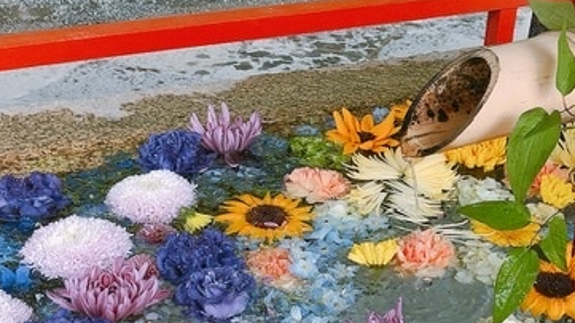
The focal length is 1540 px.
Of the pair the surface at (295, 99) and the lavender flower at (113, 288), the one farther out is the surface at (295, 99).
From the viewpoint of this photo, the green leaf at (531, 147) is 1.18 m away.
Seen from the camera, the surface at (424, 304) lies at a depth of 1.33 m.
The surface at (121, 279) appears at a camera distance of 1.29 m.
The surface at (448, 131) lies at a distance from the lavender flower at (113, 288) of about 0.31 m.
